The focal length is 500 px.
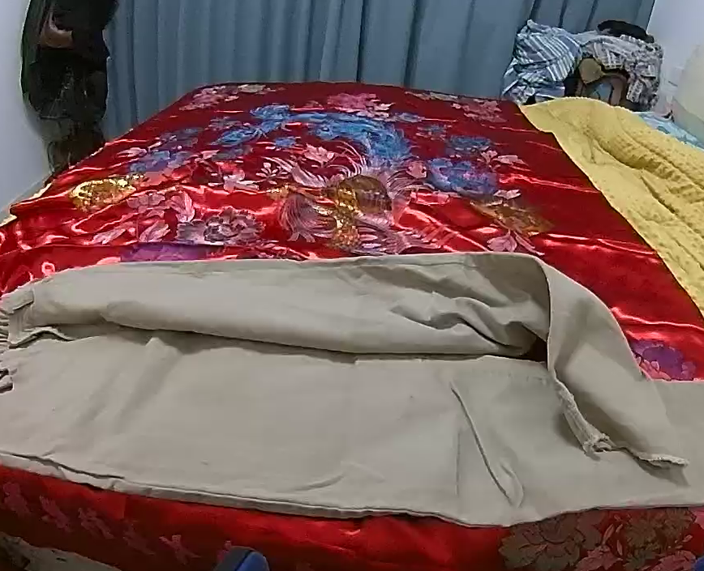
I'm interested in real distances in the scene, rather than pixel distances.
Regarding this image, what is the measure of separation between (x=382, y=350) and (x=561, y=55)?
237.7 cm

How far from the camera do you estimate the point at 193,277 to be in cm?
61.4

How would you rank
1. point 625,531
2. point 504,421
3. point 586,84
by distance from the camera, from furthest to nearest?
point 586,84
point 504,421
point 625,531

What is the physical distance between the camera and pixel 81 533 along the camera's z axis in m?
0.359

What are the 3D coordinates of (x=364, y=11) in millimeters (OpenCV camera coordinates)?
(-30, -1510, 2449)

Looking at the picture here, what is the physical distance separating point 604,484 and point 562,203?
2.214 ft

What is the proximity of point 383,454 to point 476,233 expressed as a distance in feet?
1.484

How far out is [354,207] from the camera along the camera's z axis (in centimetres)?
80.8

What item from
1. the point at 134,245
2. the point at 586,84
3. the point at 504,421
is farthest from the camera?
the point at 586,84

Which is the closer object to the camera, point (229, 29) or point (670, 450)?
point (670, 450)

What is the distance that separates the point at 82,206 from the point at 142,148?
14.66 inches

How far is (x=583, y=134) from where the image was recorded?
1.431 m

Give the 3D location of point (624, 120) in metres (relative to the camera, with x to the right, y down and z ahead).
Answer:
(0.754, -0.535, 1.268)

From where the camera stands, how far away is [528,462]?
365 mm

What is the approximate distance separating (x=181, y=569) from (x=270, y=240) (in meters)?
0.443

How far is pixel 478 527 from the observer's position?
0.330m

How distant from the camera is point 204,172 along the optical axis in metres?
0.948

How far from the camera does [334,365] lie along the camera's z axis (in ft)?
1.579

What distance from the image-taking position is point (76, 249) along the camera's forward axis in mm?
694

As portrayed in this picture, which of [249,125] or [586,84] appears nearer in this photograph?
[249,125]

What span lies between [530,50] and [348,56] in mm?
945

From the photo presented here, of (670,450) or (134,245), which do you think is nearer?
(670,450)

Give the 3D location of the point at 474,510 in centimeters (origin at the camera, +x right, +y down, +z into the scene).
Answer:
(8.9, 16.8, 33.8)
